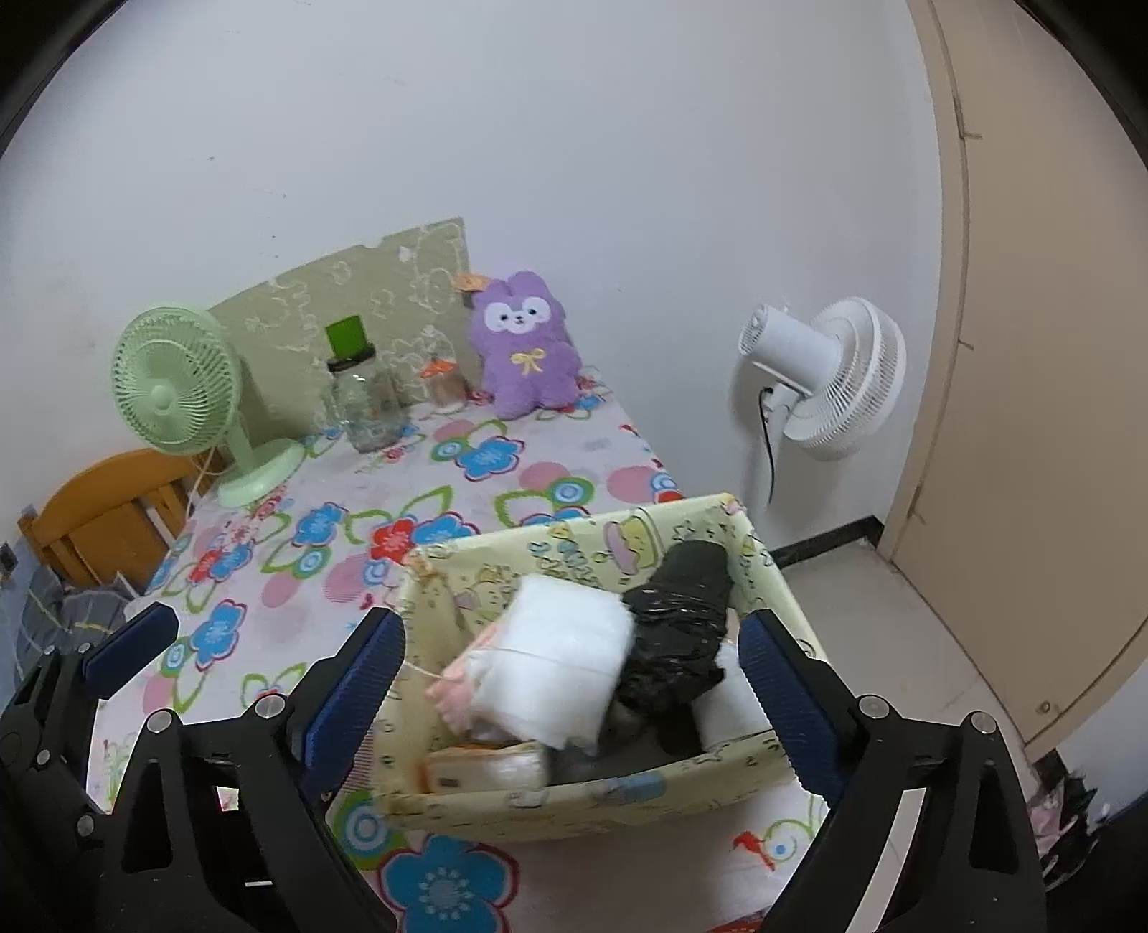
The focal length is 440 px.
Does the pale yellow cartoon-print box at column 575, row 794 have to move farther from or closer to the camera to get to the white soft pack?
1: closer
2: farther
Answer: 2
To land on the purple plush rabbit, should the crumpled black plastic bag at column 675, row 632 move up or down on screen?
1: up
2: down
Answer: 1
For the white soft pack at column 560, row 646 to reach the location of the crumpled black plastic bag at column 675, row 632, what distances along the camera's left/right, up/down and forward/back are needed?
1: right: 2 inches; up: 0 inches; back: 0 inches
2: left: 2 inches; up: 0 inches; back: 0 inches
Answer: 1
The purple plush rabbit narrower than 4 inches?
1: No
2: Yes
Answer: 1
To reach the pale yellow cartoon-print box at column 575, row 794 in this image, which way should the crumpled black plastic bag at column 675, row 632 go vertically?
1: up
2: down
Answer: 2
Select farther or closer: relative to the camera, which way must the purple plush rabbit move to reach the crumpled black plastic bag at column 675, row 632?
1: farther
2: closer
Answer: 2
